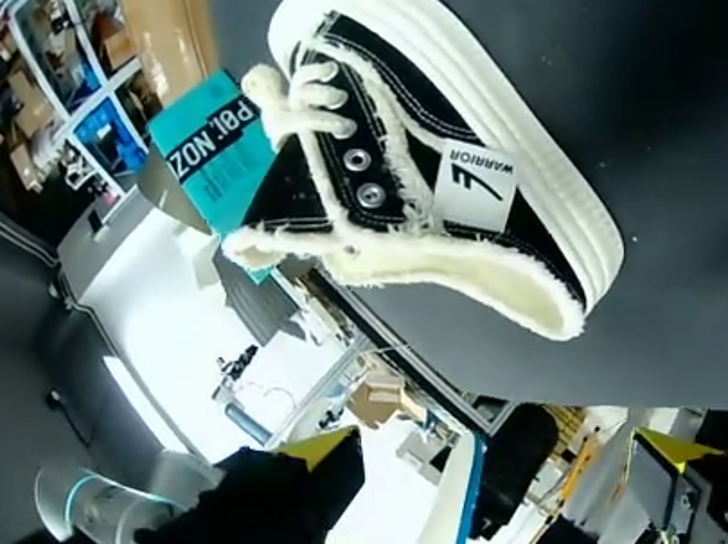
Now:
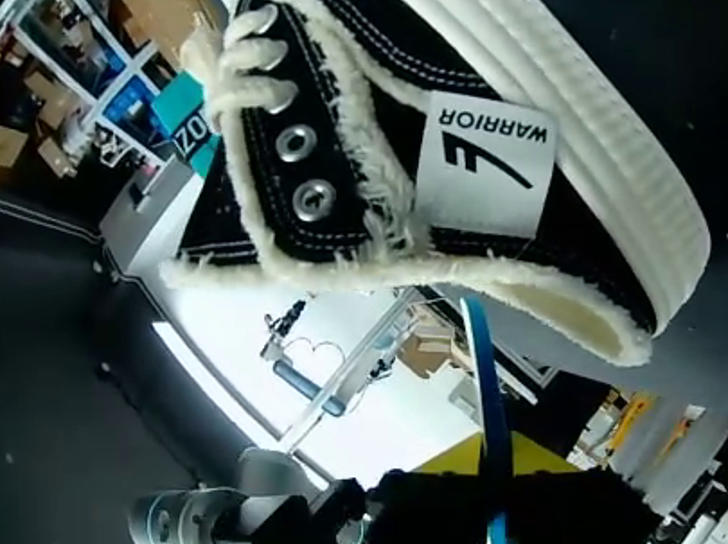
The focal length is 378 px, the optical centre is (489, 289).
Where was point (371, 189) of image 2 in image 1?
[407, 193]
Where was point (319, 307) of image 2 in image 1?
[271, 352]
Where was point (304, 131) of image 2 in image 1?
[362, 154]
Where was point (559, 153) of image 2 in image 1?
[519, 180]
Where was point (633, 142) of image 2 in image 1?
[565, 176]
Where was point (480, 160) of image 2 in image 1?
[473, 182]
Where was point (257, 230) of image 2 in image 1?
[334, 208]
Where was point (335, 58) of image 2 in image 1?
[382, 109]
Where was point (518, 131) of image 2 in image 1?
[495, 166]
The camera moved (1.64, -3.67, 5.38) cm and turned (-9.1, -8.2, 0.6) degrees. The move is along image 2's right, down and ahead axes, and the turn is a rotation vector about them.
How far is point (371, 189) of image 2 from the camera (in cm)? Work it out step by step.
Match in image 1: (407, 193)
Lens distortion: too large to triangulate
Estimated depth: about 8.8 cm
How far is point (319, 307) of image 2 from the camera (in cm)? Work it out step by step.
Match in image 1: (271, 352)
Lens distortion: too large to triangulate
Estimated depth: about 251.2 cm
